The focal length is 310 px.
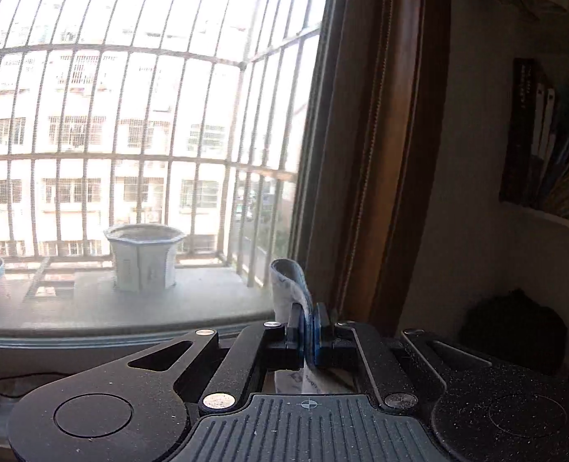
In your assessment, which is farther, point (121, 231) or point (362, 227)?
point (362, 227)

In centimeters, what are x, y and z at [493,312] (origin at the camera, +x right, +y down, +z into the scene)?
(54.0, 21.4, 66.8)

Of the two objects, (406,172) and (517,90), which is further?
(517,90)

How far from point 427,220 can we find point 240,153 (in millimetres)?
335

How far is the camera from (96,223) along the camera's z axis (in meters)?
0.39

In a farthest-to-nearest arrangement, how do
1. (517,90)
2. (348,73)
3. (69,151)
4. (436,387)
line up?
(517,90)
(348,73)
(69,151)
(436,387)

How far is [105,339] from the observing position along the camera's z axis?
1.314ft

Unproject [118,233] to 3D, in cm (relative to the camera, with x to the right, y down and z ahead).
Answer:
(-23.8, 0.3, 40.4)

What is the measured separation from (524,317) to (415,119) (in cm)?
65.6

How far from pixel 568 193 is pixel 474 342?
0.45 metres

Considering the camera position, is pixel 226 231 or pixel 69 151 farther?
pixel 226 231

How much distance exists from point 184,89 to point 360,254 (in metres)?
0.37

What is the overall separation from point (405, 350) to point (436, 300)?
597 mm

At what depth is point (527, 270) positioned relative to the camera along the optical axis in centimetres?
76.3

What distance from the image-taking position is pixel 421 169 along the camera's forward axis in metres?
0.45

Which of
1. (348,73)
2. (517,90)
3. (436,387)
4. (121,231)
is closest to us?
(436,387)

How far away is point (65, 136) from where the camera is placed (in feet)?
1.10

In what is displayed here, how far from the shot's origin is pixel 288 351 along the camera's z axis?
0.303 feet

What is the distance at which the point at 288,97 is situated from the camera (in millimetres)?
477

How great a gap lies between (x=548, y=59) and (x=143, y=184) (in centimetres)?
94.7

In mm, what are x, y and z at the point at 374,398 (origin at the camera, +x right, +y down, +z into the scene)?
(19, 37, 61)

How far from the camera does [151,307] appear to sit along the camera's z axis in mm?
449

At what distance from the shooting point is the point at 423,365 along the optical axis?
71 mm
